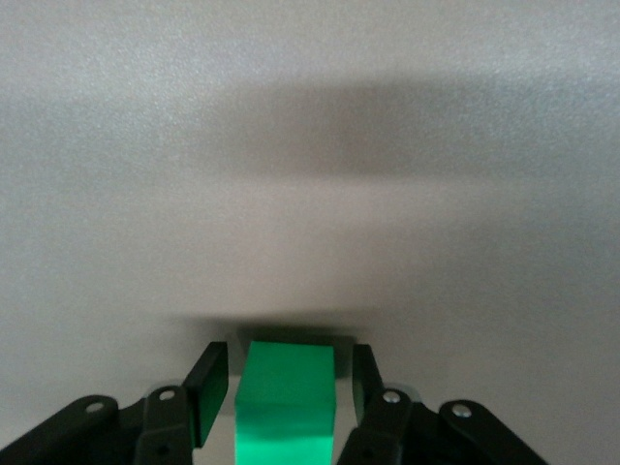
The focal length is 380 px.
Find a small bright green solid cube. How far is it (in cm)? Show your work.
Position in the image: (286, 397)
Opposite edges: (234, 403), (335, 403)
Apparent span = 335 - 234 = 101 px
Actual span ≈ 3.4 cm
Depth = focal length * actual span / apparent span = 380 * 3.4 / 101 = 12.8 cm
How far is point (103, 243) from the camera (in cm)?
14.8
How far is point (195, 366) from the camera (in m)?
0.136
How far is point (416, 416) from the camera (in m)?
0.112
